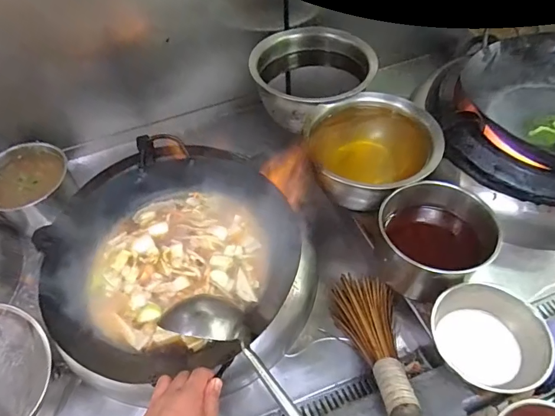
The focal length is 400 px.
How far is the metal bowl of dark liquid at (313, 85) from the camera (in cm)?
92.2
